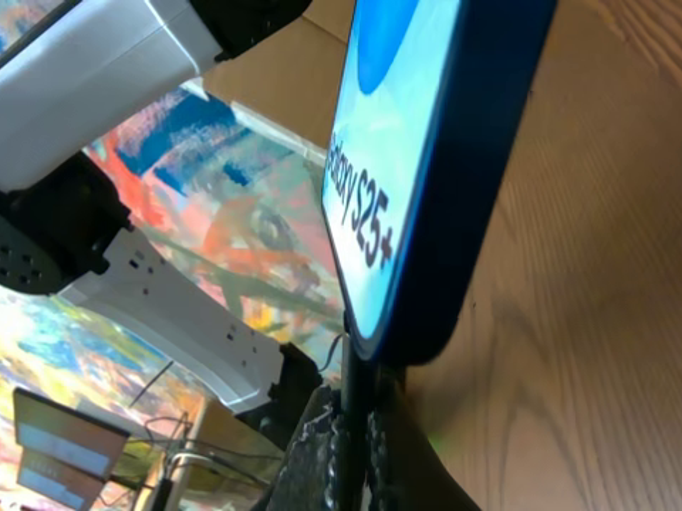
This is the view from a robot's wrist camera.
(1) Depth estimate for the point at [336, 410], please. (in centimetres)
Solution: 8.0 centimetres
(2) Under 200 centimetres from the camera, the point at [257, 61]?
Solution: yes
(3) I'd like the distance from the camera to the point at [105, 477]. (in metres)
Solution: 1.795 metres
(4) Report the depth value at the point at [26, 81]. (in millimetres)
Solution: 234 millimetres
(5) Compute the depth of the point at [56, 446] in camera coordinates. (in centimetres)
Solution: 168.2 centimetres
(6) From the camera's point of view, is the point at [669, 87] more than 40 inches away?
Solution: no
